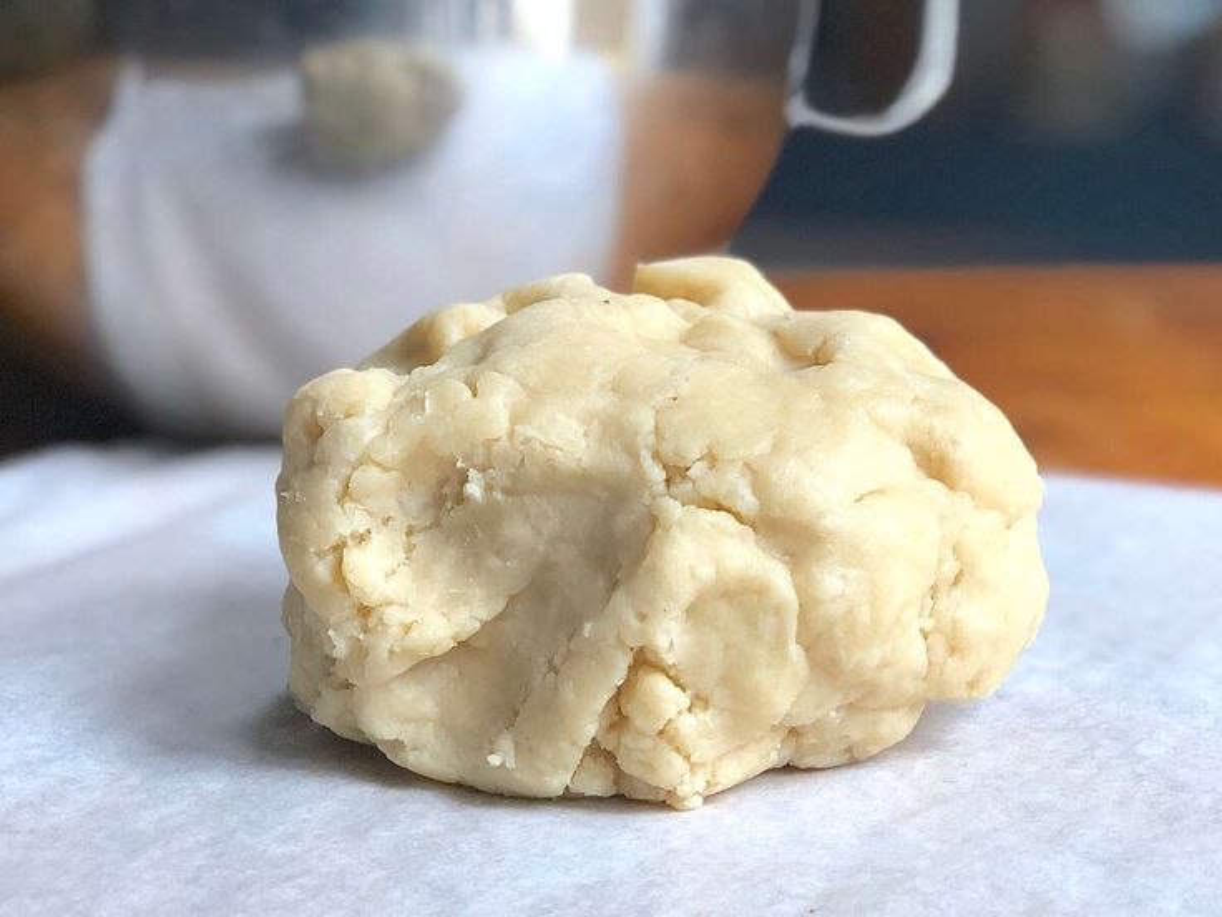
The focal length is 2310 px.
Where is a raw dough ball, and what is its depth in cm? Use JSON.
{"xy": [650, 537], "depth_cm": 40.6}
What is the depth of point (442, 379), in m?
0.422
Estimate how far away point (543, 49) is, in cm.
56.4
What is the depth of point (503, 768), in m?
0.410
